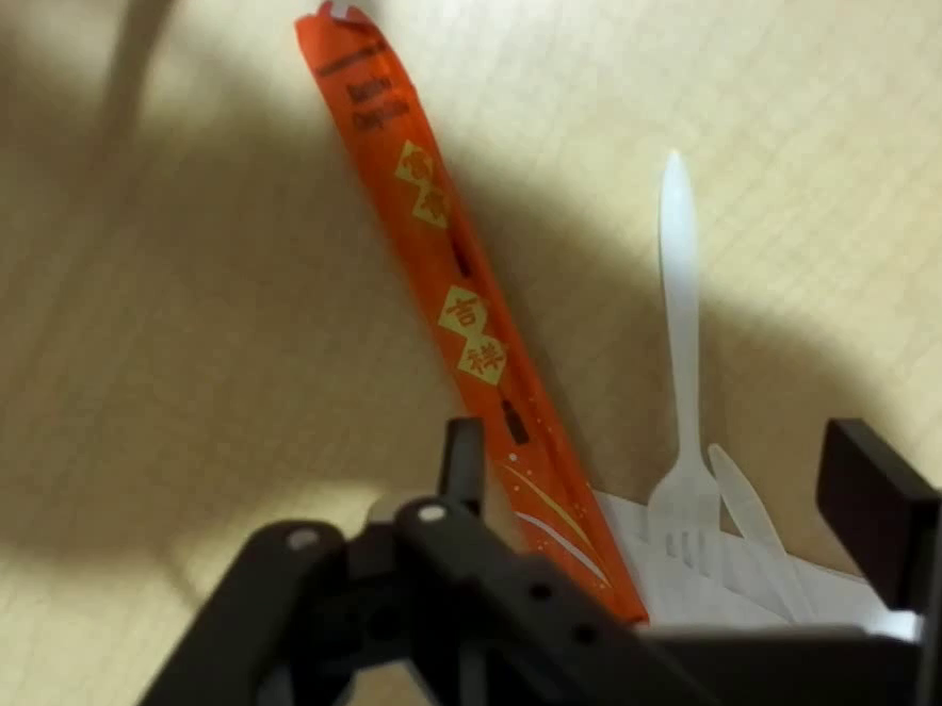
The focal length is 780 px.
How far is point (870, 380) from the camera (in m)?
0.255
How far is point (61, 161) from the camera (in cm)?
22.9
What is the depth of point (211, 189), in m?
0.232
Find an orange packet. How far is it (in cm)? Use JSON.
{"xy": [367, 88], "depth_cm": 22.0}
